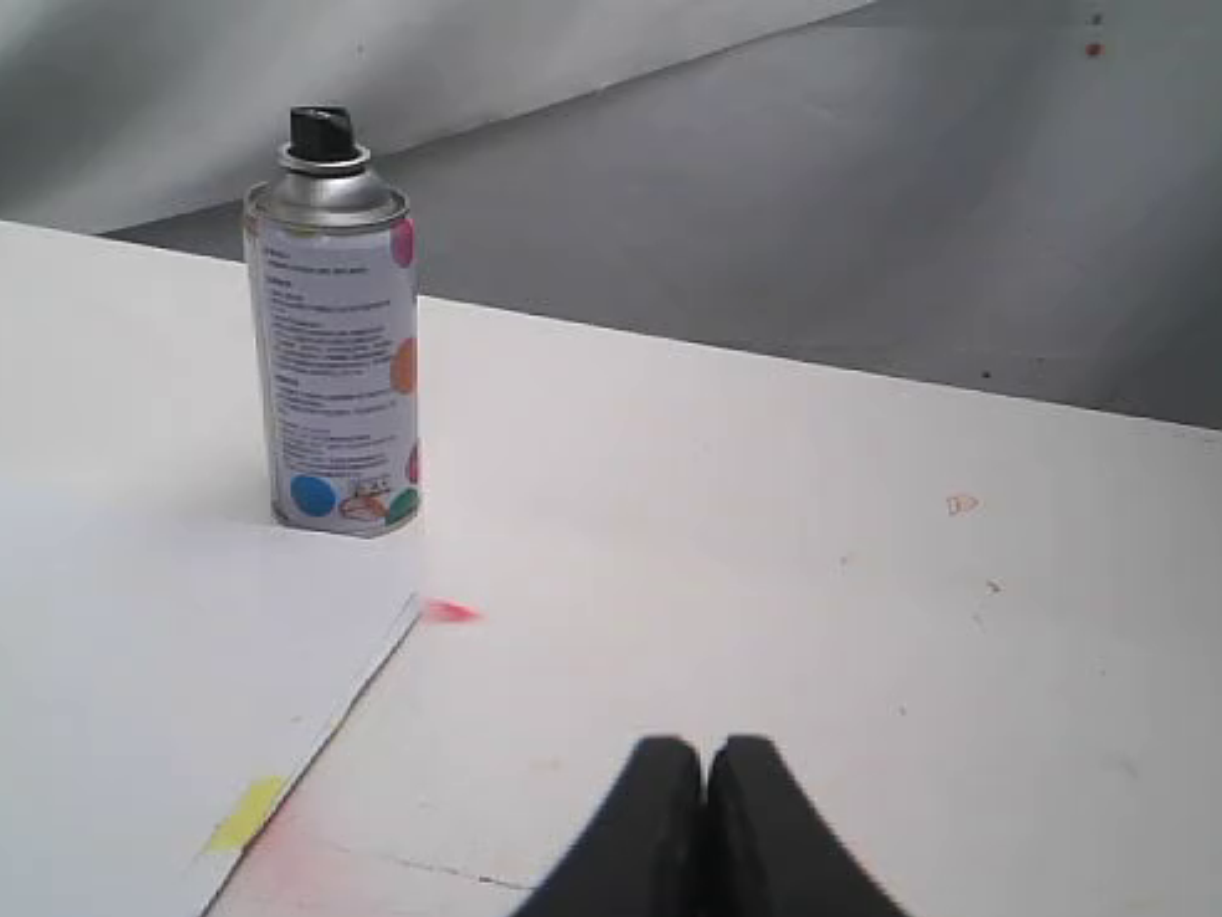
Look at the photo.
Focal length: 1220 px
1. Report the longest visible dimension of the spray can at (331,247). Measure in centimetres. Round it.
16 centimetres
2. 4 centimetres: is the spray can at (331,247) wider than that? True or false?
true
